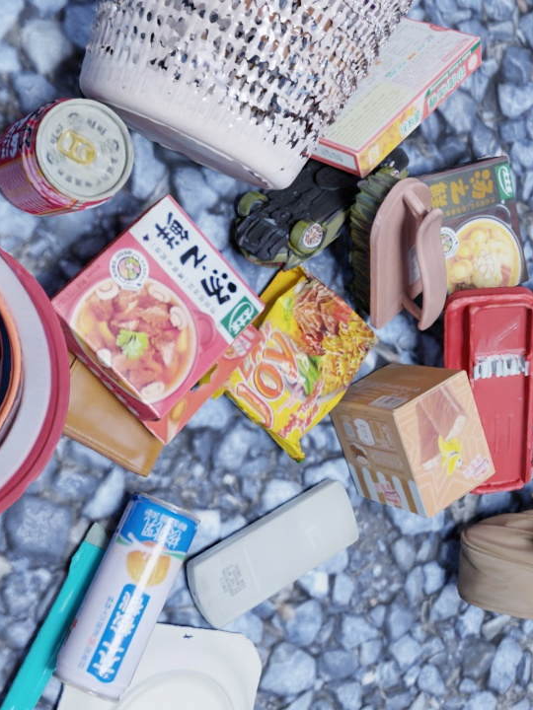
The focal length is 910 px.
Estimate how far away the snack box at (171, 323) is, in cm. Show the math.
Opposite edges: (218, 250), (93, 375)
Actual size: about 11.8 cm
Size in the image = sqrt((218 - 93)^2 + (375 - 250)^2) = 177 px
Distance = focal length * actual size / size in the image = 910 * 11.8 / 177 = 60.7 cm
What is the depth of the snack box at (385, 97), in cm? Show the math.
Opposite edges: (321, 162), (454, 30)
Actual size: about 14.6 cm
Size in the image = sqrt((454 - 321)^2 + (162 - 30)^2) = 187 px
Distance = focal length * actual size / size in the image = 910 * 14.6 / 187 = 71.0 cm
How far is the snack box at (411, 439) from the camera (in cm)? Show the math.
Opposite edges: (386, 364), (442, 510)
Actual size: about 12.7 cm
Size in the image = sqrt((442 - 386)^2 + (510 - 364)^2) = 156 px
Distance = focal length * actual size / size in the image = 910 * 12.7 / 156 = 74.1 cm
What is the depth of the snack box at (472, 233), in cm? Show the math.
Opposite edges: (463, 165), (494, 287)
Actual size: about 10.9 cm
Size in the image = sqrt((494 - 463)^2 + (287 - 165)^2) = 126 px
Distance = focal length * actual size / size in the image = 910 * 10.9 / 126 = 78.7 cm
